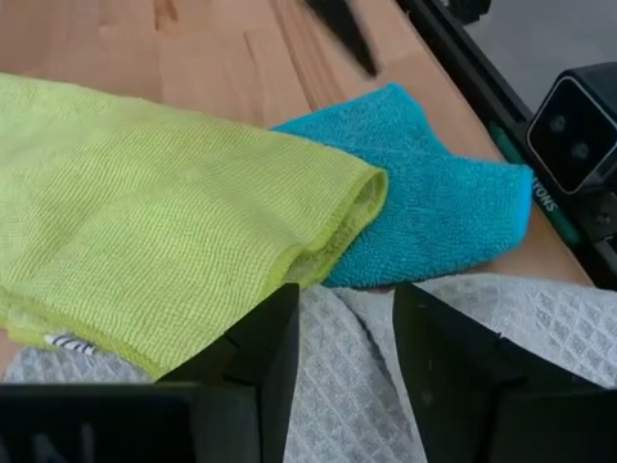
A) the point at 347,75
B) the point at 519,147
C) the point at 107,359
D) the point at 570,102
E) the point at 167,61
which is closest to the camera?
the point at 107,359

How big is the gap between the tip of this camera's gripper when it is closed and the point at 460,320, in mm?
34

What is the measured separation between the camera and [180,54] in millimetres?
315

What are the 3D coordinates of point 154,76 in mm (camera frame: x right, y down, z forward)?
(-112, -113, 302)

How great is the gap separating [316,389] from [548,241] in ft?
0.471

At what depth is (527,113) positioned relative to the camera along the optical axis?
241 millimetres

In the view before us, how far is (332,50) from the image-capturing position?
0.300 meters

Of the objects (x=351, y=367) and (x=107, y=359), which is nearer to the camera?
(x=351, y=367)

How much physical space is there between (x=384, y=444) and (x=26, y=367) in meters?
0.142

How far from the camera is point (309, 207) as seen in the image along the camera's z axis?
181mm

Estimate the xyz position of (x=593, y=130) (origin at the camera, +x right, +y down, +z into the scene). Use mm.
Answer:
(122, -43, 178)

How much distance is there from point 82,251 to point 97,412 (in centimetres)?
15.3

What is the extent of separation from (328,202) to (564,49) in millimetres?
1353

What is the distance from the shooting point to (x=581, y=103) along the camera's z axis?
0.591ft

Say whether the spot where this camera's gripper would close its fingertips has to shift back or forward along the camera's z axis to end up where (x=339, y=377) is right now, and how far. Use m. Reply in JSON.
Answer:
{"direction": "forward", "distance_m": 0.025}

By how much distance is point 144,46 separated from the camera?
324mm

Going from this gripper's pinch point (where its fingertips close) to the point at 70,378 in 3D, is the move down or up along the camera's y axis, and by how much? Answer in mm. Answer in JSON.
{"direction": "down", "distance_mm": 37}

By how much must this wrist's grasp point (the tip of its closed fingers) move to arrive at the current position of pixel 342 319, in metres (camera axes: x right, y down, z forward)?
(0.002, 0.011, 0.036)

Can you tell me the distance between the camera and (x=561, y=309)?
14.8 centimetres

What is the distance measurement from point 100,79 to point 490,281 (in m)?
0.300

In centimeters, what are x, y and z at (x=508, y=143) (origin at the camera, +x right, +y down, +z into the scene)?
(11.3, -5.0, 23.4)

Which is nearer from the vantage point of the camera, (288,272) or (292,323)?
(292,323)

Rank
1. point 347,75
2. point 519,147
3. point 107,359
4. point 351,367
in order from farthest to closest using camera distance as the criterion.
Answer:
point 347,75
point 519,147
point 107,359
point 351,367

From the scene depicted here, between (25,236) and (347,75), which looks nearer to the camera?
(25,236)

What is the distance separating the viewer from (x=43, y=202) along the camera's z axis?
0.192 m

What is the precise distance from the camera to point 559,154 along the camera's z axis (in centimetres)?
19.8

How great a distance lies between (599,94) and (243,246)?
160mm
